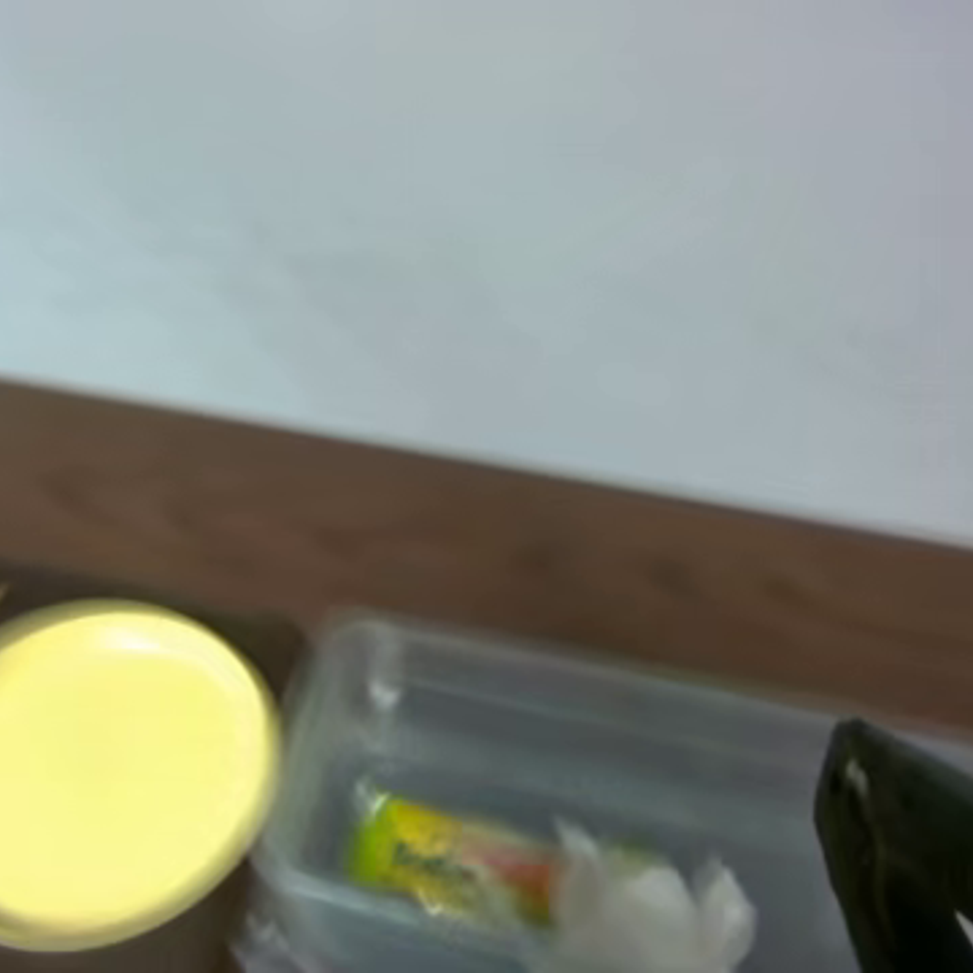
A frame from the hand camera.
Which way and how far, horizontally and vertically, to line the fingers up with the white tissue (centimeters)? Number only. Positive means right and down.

[+12.0, +26.7]

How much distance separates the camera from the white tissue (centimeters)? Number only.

38.6

